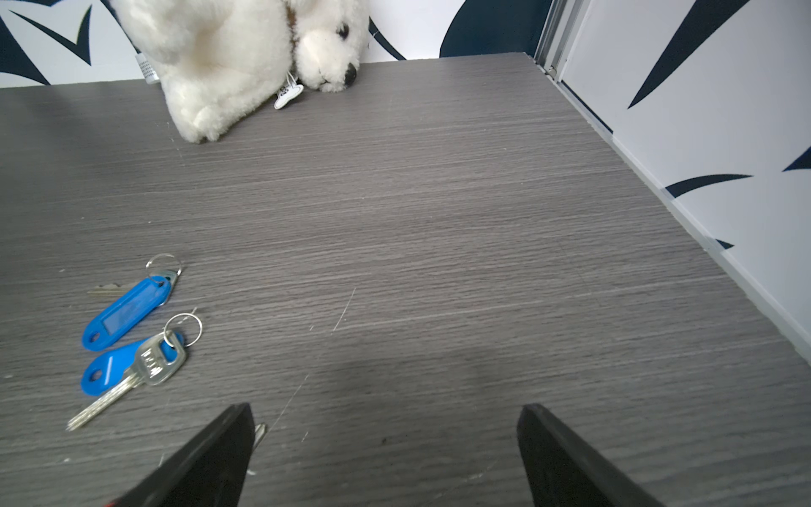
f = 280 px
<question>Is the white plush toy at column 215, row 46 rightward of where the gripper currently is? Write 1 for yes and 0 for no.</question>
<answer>0</answer>
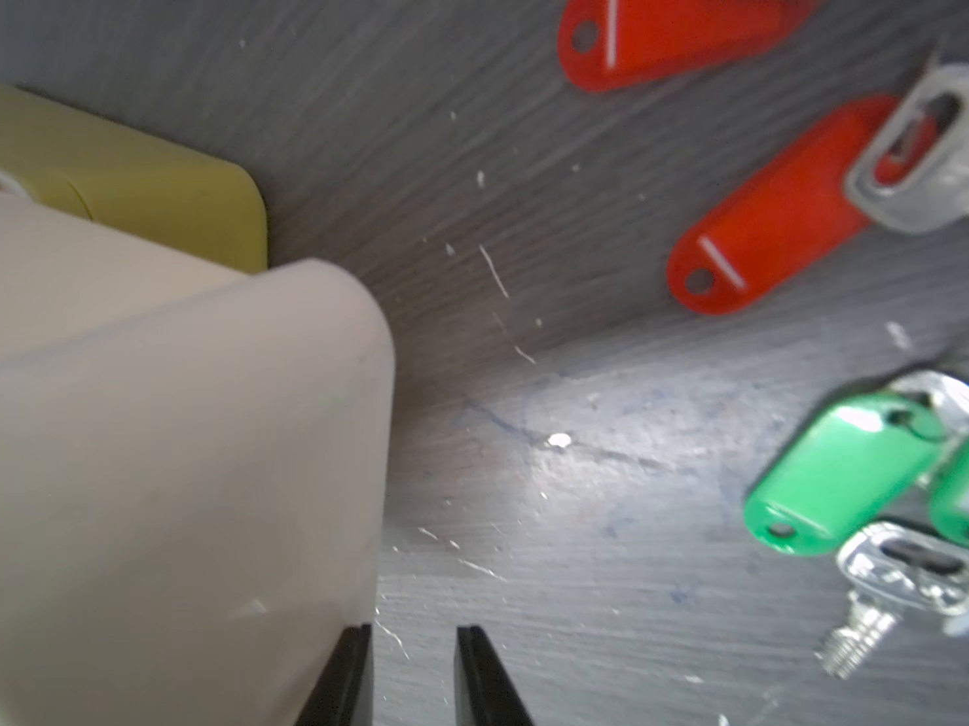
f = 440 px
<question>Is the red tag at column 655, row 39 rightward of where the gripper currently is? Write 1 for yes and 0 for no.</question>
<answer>1</answer>
